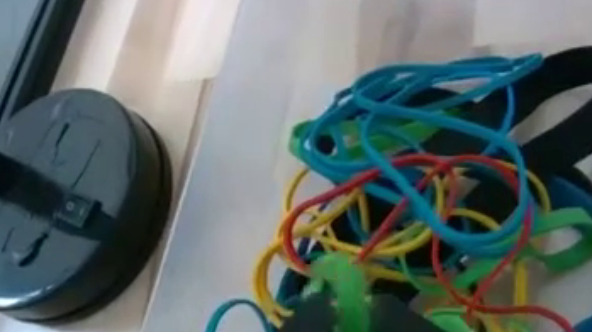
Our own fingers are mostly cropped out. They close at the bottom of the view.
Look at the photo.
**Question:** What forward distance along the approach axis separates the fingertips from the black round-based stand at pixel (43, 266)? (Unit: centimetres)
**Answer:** 14.0 cm.

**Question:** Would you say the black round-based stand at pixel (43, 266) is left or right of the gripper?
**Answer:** Left.

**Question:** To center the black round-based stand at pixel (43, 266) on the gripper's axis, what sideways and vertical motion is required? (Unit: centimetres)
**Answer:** Left 13.3 cm, then down 5.3 cm.

